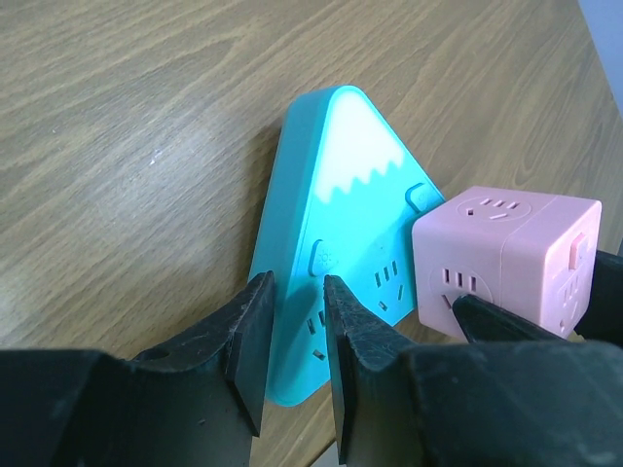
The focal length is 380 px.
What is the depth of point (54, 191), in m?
0.139
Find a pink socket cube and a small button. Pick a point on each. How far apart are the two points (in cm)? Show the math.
Pink socket cube: pixel (513, 248), depth ≈ 14.2 cm
Small button: pixel (323, 262), depth ≈ 15.6 cm
Offset in the image plane ≈ 7.1 cm
Depth offset = 15.6 - 14.2 = 1.4 cm
Straight-line distance = √(offset in the image plane² + depth offset²) = √(7.1² + 1.4²) = 7.2 cm
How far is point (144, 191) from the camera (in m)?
0.156
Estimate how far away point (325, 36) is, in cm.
21.7
